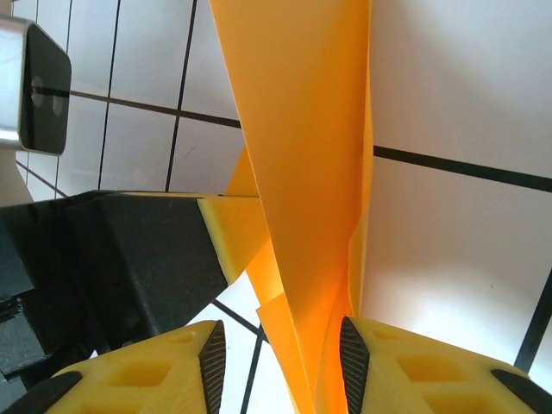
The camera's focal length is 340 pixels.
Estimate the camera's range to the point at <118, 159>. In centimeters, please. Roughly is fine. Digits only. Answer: 27
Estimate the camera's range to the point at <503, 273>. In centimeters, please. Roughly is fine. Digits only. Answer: 11
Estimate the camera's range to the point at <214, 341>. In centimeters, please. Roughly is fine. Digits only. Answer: 8
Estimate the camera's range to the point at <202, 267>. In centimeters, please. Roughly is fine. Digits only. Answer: 13
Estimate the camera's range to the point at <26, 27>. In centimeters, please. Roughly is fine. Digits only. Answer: 10
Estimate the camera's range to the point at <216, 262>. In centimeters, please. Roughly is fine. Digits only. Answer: 13
